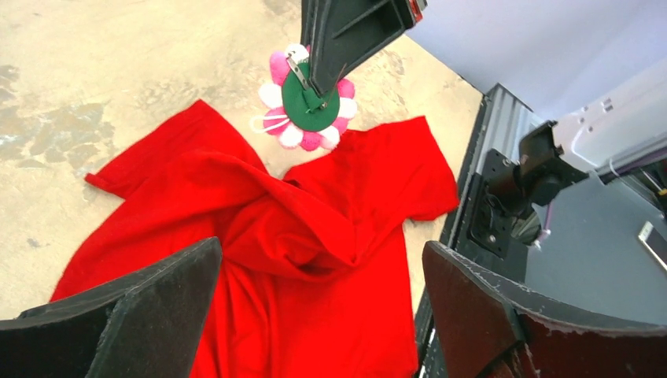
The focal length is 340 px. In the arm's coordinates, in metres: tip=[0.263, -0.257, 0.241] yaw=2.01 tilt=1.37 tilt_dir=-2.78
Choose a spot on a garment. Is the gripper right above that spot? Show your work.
Garment: at (311, 311)
Spot straight below the gripper: (246, 320)
Error right in the picture ≈ 0.069 m
Error up in the picture ≈ 0.014 m
Picture right, in the arm's axes = (cos(yaw), sin(yaw)) = (cos(2.01), sin(2.01)) = (-0.425, 0.905)
Picture up, in the arm's axes = (-sin(yaw), cos(yaw)) = (-0.905, -0.425)
Move = error right × picture right + error up × picture up = 0.069 × (-0.425, 0.905) + 0.014 × (-0.905, -0.425) = (-0.042, 0.056) m
Goal = tip + move = (0.263, -0.257) + (-0.042, 0.056) = (0.221, -0.201) m
Distance to move = √((-0.042)² + 0.056²) = 0.070 m
Lined up (within 0.02 m)? 0.070 ≥ 0.02, so no
